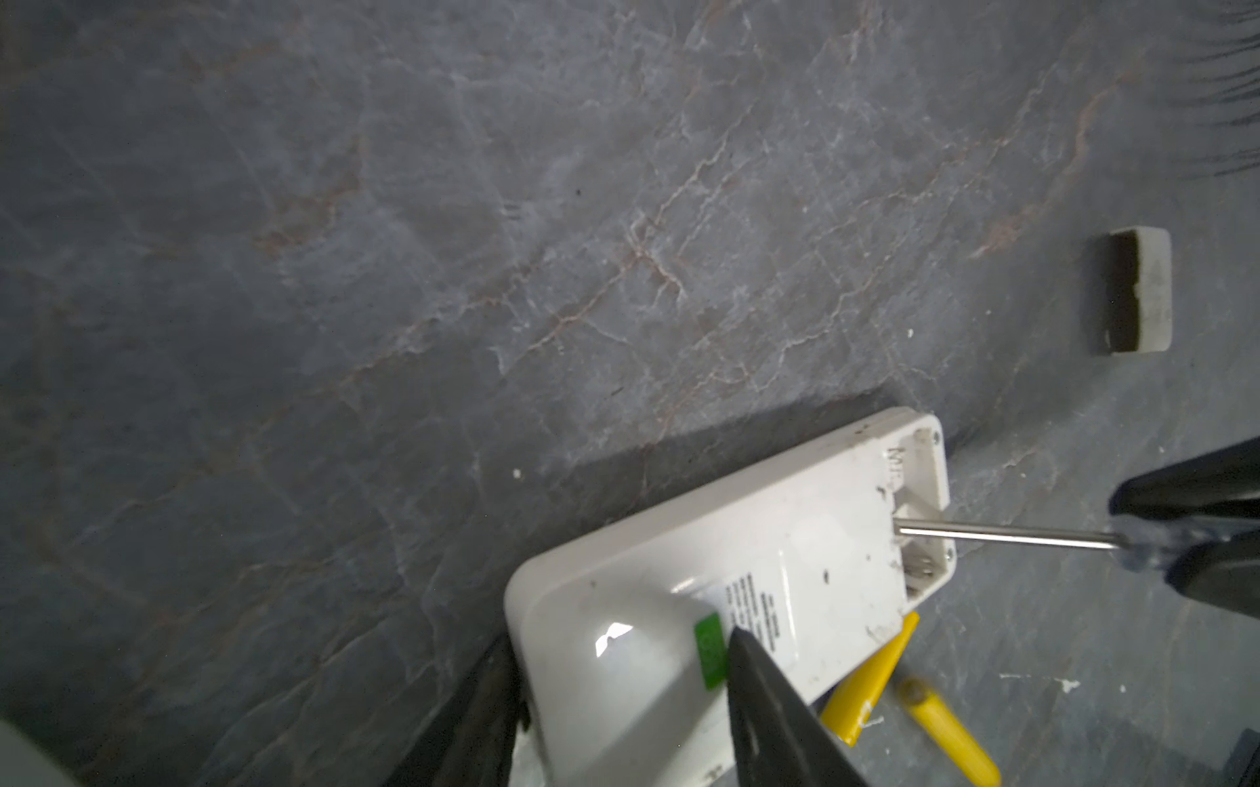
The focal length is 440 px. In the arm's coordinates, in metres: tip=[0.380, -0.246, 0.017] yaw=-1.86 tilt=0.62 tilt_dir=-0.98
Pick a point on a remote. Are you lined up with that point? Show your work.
Remote: at (750, 566)
Spot straight below the gripper: (621, 655)
Error right in the picture ≈ 0.029 m
Error up in the picture ≈ 0.016 m
Picture right, in the arm's axes = (cos(yaw), sin(yaw)) = (cos(-1.86), sin(-1.86)) = (-0.285, -0.958)
Picture up, in the arm's axes = (-sin(yaw), cos(yaw)) = (0.958, -0.285)
Move = error right * picture right + error up * picture up = 0.029 * (-0.285, -0.958) + 0.016 * (0.958, -0.285) = (0.007, -0.032) m
Target = tip + move = (0.380, -0.246) + (0.007, -0.032) = (0.387, -0.278) m
Distance to move = sqrt(0.007^2 + (-0.032)^2) = 0.033 m
Lined up (within 0.02 m)? 0.033 >= 0.02, so no
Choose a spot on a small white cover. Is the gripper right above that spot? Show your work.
Small white cover: at (1143, 289)
Spot straight below the gripper: (621, 655)
Error right in the picture ≈ 0.258 m
Error up in the picture ≈ 0.098 m
Picture right, in the arm's axes = (cos(yaw), sin(yaw)) = (cos(-1.86), sin(-1.86)) = (-0.285, -0.958)
Picture up, in the arm's axes = (-sin(yaw), cos(yaw)) = (0.958, -0.285)
Move = error right * picture right + error up * picture up = 0.258 * (-0.285, -0.958) + 0.098 * (0.958, -0.285) = (0.020, -0.275) m
Target = tip + move = (0.380, -0.246) + (0.020, -0.275) = (0.400, -0.521) m
Distance to move = sqrt(0.020^2 + (-0.275)^2) = 0.276 m
Lined up (within 0.02 m)? 0.276 >= 0.02, so no
